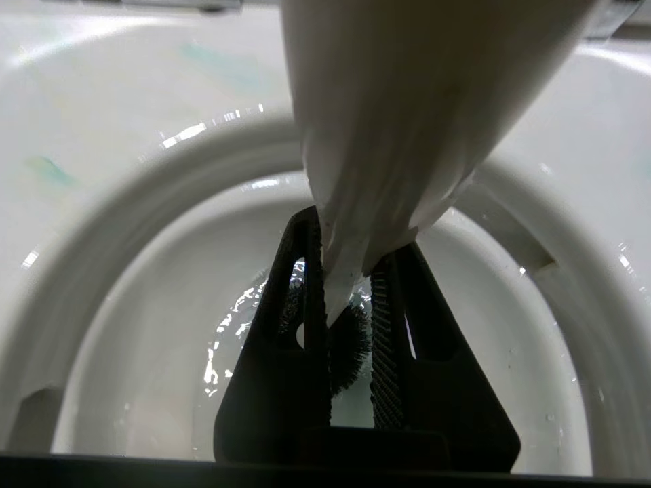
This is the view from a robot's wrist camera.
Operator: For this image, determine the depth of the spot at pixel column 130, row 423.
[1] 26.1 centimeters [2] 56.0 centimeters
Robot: [1] 26.1 centimeters
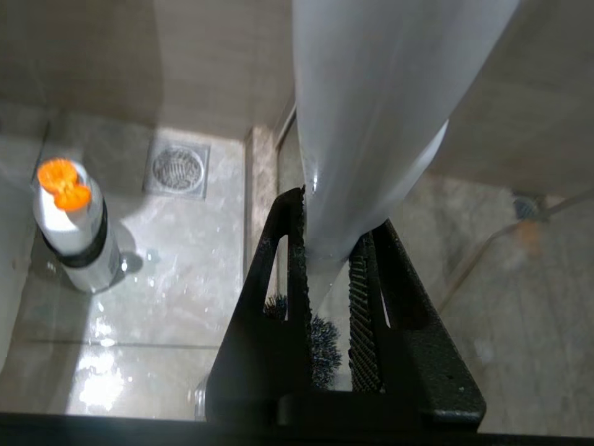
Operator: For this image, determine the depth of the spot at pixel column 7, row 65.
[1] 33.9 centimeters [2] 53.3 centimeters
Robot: [2] 53.3 centimeters
